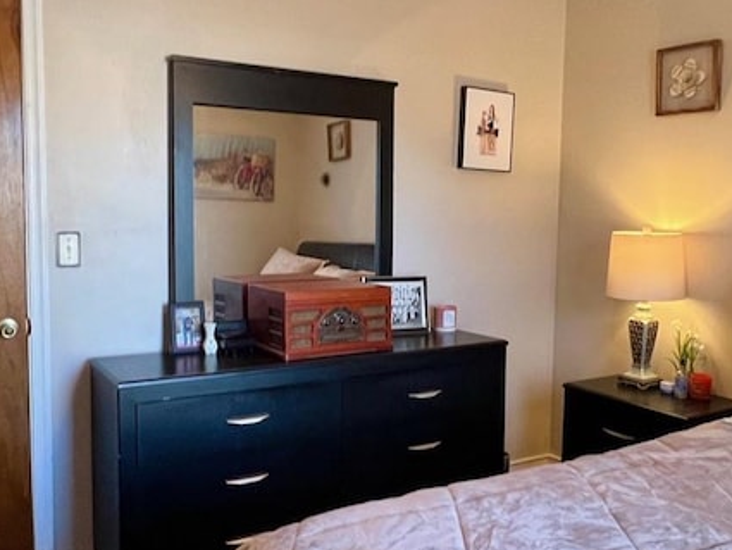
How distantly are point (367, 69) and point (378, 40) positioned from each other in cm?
14

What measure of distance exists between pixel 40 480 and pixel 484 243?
7.08ft

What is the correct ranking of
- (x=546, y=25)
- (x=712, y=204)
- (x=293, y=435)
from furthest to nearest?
1. (x=546, y=25)
2. (x=712, y=204)
3. (x=293, y=435)

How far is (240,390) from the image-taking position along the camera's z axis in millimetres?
2577

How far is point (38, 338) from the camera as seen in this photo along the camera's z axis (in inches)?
106

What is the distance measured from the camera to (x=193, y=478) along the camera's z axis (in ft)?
8.25

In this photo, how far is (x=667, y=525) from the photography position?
5.36 feet

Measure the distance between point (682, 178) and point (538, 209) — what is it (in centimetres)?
77

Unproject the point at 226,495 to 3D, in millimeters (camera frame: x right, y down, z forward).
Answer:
(-464, 738, 2571)

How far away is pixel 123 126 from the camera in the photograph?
2.81m

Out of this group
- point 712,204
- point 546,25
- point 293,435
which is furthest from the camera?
point 546,25

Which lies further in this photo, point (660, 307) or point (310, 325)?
point (660, 307)

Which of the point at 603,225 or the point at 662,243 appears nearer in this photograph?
the point at 662,243

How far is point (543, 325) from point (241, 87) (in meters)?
1.95

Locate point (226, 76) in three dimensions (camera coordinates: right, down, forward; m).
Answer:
(-0.52, -0.75, 2.96)

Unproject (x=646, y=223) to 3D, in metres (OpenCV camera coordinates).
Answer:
(1.29, -0.24, 3.48)

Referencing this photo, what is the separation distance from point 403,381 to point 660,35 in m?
1.94

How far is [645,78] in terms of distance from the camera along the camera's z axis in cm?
347

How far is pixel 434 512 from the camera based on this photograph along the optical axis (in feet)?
5.51

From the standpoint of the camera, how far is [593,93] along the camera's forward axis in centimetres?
372

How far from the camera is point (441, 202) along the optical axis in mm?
3567

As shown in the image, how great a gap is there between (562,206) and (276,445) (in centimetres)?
206

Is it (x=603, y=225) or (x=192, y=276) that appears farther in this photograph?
(x=603, y=225)
